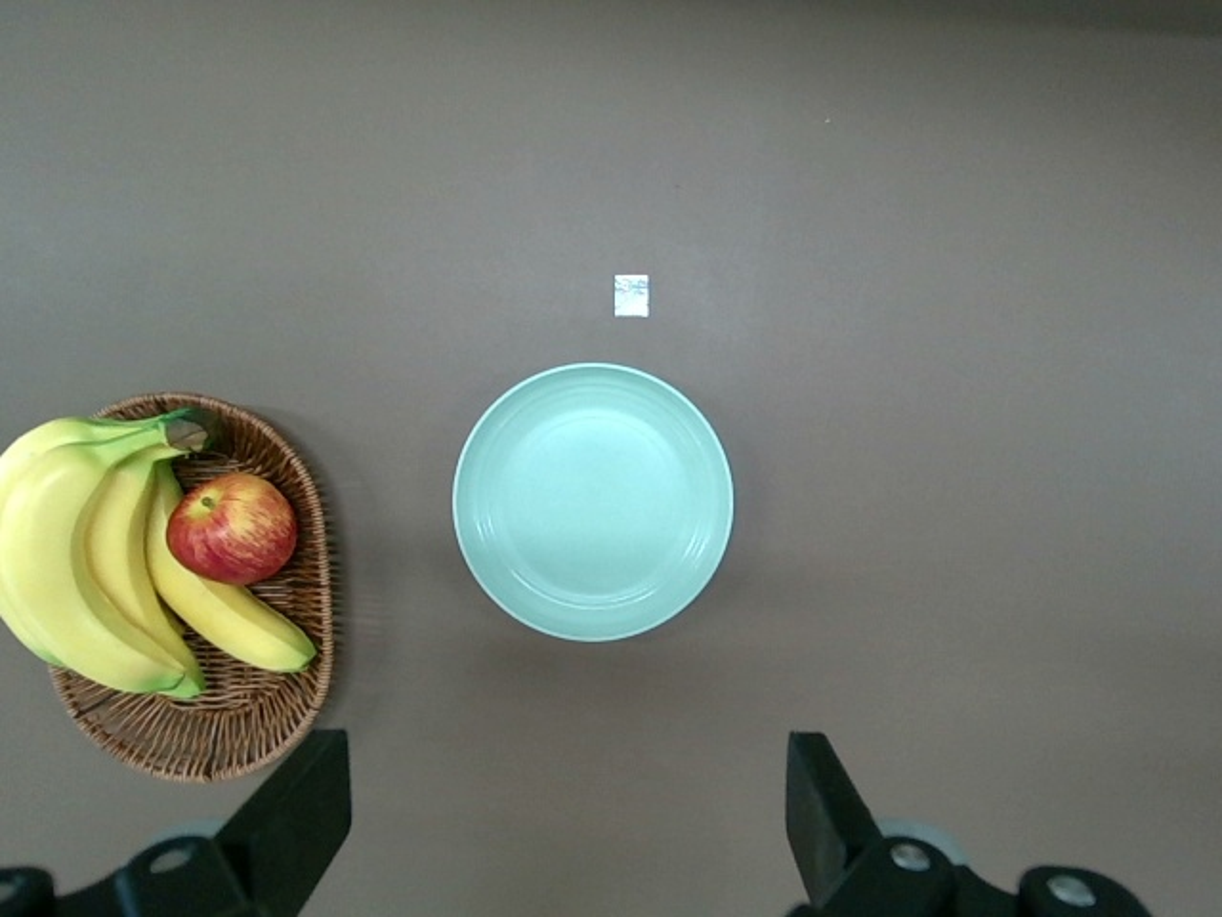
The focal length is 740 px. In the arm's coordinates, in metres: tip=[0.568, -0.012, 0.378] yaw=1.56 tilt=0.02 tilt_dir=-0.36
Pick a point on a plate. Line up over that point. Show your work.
Plate: at (592, 478)
Spot straight below the gripper: (607, 495)
Gap right in the image ≈ -0.010 m
Gap up in the image ≈ 0.012 m
Image right, in the arm's axes = (cos(yaw), sin(yaw)) = (cos(1.56), sin(1.56)) = (0.011, 1.000)
Image up, in the arm's axes = (-sin(yaw), cos(yaw)) = (-1.000, 0.011)
Move = gap right × image right + gap up × image up = -0.010 × (0.011, 1.000) + 0.012 × (-1.000, 0.011) = (-0.012, -0.010) m
New position = tip + move = (0.568, -0.012) + (-0.012, -0.010) = (0.556, -0.022) m
Distance to move = √((-0.012)² + (-0.010)²) = 0.016 m
Lined up already (within 0.02 m)? 0.016 < 0.02, so yes
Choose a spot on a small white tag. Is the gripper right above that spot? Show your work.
Small white tag: at (631, 285)
Spot straight below the gripper: (607, 495)
Gap right in the image ≈ 0.019 m
Gap up in the image ≈ 0.151 m
Image right, in the arm's axes = (cos(yaw), sin(yaw)) = (cos(1.56), sin(1.56)) = (0.011, 1.000)
Image up, in the arm's axes = (-sin(yaw), cos(yaw)) = (-1.000, 0.011)
Move = gap right × image right + gap up × image up = 0.019 × (0.011, 1.000) + 0.151 × (-1.000, 0.011) = (-0.151, 0.021) m
New position = tip + move = (0.568, -0.012) + (-0.151, 0.021) = (0.417, 0.009) m
Distance to move = √((-0.151)² + 0.021²) = 0.152 m
Lined up (within 0.02 m)? 0.152 ≥ 0.02, so no
